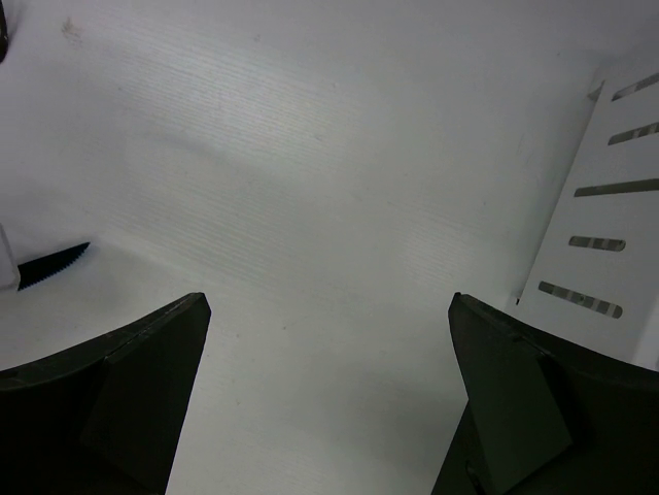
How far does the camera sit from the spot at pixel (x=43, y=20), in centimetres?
29.9 centimetres

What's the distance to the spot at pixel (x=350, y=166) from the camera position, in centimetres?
29.4 centimetres

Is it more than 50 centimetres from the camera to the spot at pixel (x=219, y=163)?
nope

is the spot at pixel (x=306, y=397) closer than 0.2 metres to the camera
nope

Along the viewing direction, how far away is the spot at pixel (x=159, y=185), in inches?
11.9 inches

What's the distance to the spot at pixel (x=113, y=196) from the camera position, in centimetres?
30.5 centimetres

